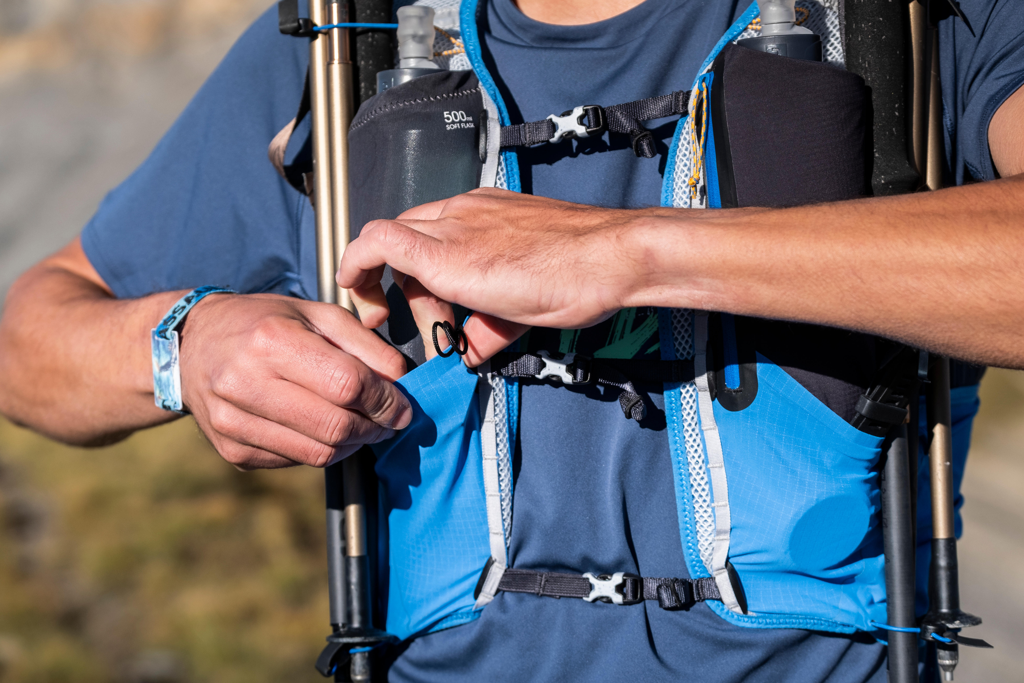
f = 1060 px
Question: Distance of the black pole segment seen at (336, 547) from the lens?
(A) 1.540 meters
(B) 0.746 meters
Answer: B

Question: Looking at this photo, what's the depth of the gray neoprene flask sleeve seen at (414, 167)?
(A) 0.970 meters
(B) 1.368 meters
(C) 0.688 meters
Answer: C

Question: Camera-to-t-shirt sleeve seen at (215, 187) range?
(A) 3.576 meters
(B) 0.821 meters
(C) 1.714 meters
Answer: B

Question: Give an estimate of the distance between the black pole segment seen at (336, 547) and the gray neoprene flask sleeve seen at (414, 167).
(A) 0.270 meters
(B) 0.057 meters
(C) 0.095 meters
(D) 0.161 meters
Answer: A

